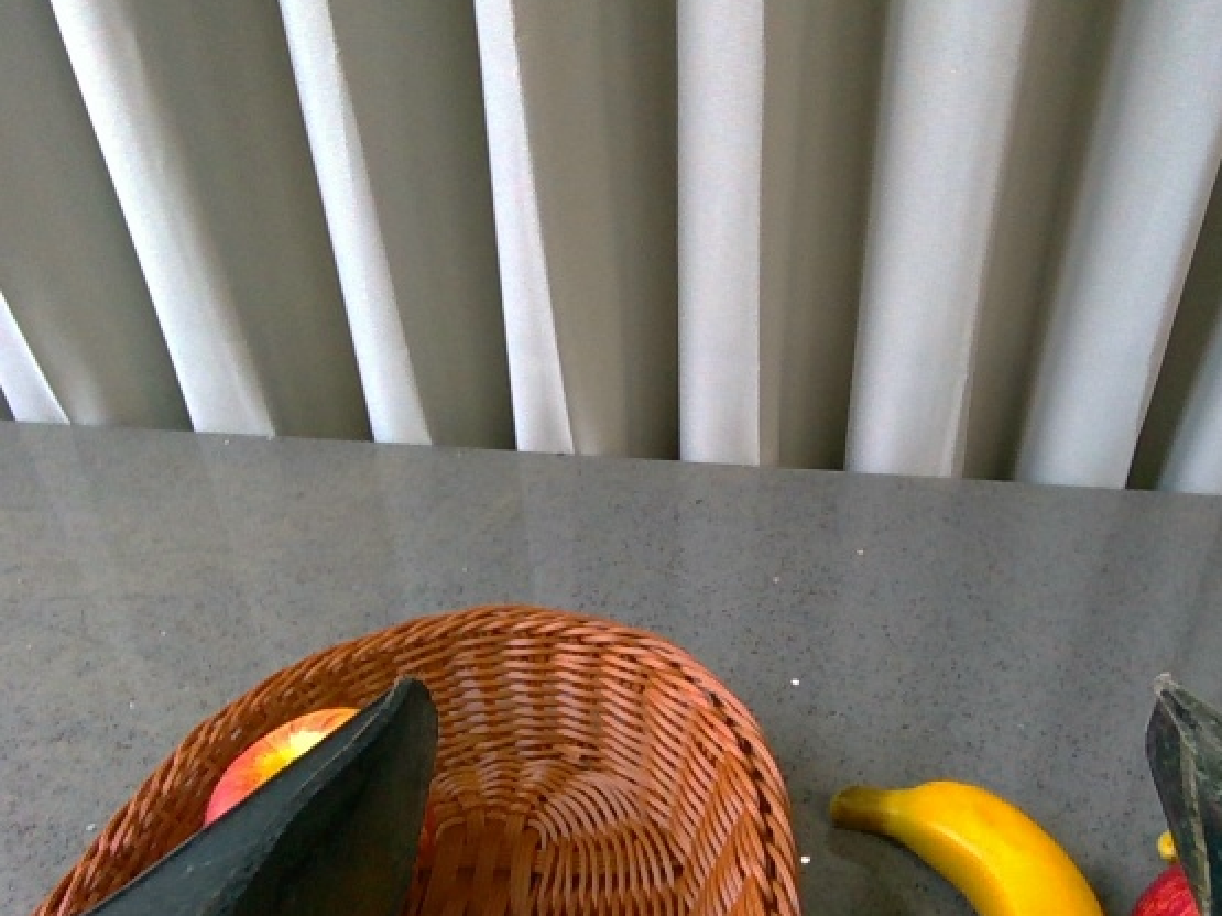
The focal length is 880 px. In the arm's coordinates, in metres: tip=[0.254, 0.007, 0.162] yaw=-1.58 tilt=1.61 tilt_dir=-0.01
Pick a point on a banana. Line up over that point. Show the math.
Banana: at (1013, 897)
Spot straight below the gripper: below the picture
Offset right in the picture ≈ 0.115 m
Offset up in the picture ≈ 0.146 m
Picture right, in the arm's axes = (cos(yaw), sin(yaw)) = (cos(-1.58), sin(-1.58)) = (-0.009, -1.000)
Picture up, in the arm's axes = (-sin(yaw), cos(yaw)) = (1.000, -0.009)
Move = offset right × picture right + offset up × picture up = 0.115 × (-0.009, -1.000) + 0.146 × (1.000, -0.009) = (0.145, -0.116) m
Target = tip + move = (0.254, 0.007) + (0.145, -0.116) = (0.399, -0.109) m
Length of the move = √(0.145² + (-0.116)²) = 0.186 m
Already lined up (within 0.02 m)? 0.186 ≥ 0.02, so no
